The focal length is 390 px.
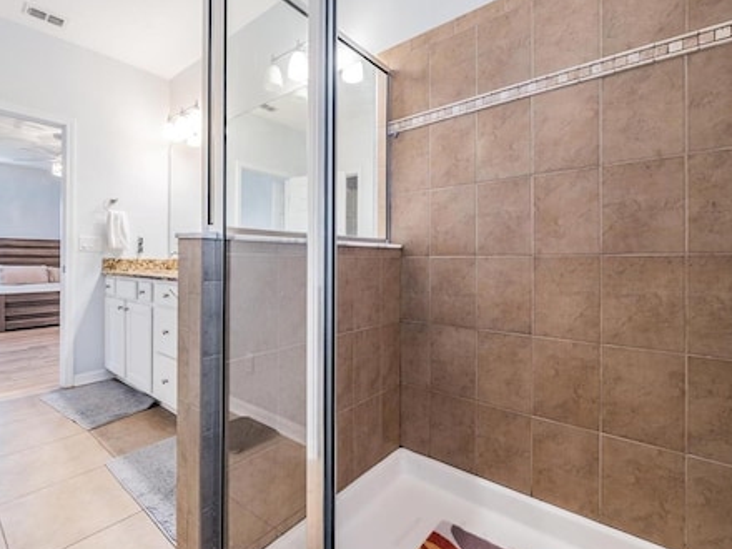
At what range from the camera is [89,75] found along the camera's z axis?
2708 mm

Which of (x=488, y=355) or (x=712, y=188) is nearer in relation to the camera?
(x=712, y=188)

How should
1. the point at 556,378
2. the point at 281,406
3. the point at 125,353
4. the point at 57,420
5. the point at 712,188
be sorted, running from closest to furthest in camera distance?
the point at 281,406
the point at 712,188
the point at 556,378
the point at 57,420
the point at 125,353

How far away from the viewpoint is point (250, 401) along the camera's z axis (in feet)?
3.30

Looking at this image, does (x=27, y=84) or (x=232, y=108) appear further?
(x=27, y=84)

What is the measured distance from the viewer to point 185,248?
101cm

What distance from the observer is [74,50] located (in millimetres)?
2621

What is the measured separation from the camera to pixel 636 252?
136 cm

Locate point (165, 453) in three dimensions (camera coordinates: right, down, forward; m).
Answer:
(-1.00, 0.87, 1.86)

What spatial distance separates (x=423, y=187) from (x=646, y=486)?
4.19 feet

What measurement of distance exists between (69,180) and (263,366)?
8.84 feet

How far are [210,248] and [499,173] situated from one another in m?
1.14

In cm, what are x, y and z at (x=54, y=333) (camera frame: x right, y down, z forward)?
(-389, 73, 448)

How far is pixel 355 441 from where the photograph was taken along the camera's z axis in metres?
1.61

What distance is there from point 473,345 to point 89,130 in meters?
3.08

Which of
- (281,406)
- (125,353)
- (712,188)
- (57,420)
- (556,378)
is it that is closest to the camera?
(281,406)

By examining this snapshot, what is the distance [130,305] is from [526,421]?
2.43 metres

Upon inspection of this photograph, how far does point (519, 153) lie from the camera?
5.05 ft

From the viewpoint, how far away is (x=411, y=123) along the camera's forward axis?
5.93 ft

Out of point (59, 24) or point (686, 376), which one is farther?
point (59, 24)

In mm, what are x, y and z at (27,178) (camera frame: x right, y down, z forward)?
(-5582, -1576, 5785)

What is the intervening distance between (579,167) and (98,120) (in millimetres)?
3213

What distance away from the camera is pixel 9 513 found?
136 centimetres
